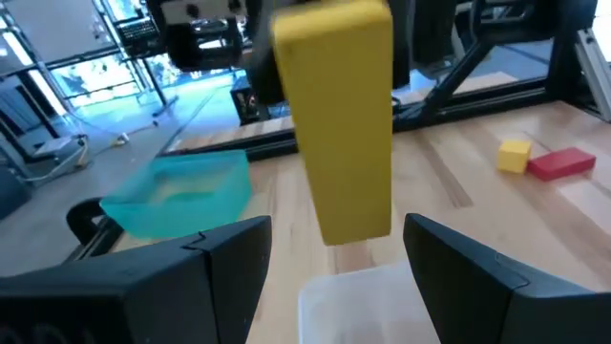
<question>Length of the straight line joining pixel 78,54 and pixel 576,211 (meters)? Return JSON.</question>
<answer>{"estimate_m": 4.910}</answer>
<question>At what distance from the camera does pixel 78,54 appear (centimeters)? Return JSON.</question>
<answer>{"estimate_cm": 378.5}</answer>
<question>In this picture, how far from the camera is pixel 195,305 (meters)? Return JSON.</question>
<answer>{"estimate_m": 0.054}</answer>
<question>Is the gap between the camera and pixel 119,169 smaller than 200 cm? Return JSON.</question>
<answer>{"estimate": false}</answer>
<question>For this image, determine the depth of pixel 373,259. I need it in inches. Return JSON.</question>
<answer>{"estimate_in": 12.7}</answer>
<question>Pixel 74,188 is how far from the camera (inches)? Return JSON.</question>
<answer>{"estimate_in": 112.8}</answer>
